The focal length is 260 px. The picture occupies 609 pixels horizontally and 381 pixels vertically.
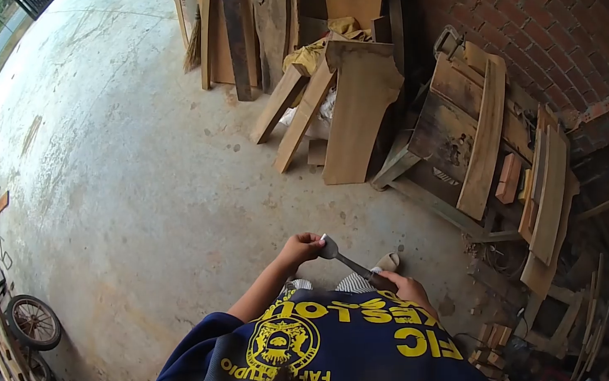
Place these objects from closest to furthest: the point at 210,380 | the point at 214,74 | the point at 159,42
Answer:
the point at 210,380, the point at 214,74, the point at 159,42

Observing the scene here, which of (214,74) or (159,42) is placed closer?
(214,74)

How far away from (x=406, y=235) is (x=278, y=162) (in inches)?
33.93

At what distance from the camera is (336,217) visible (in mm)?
1445

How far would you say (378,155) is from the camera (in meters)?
1.407

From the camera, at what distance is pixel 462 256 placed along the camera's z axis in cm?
138.9

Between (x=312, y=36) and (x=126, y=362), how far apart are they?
7.951 feet

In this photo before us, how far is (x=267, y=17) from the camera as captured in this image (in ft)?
3.499

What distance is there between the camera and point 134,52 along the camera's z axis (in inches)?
66.87

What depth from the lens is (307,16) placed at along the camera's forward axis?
120.1 cm

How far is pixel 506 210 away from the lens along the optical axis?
690 mm

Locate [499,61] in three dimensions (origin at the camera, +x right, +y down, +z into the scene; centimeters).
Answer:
(83.2, -57.0, 75.1)

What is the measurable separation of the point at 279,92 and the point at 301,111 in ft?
0.467

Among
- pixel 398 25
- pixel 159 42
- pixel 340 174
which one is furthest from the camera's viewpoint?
pixel 159 42

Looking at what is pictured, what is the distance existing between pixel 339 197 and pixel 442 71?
933 mm

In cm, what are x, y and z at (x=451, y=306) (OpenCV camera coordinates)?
(97.9, 75.1, 136.1)

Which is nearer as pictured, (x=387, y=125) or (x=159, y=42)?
(x=387, y=125)

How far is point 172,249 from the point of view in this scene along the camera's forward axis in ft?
4.505

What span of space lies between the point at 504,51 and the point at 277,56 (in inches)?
50.65

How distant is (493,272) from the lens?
1.321 m

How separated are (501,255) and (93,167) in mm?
3050

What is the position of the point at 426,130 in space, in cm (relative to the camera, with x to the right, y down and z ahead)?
(38.9, -19.8, 73.9)

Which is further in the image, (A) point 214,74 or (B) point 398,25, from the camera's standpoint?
(A) point 214,74
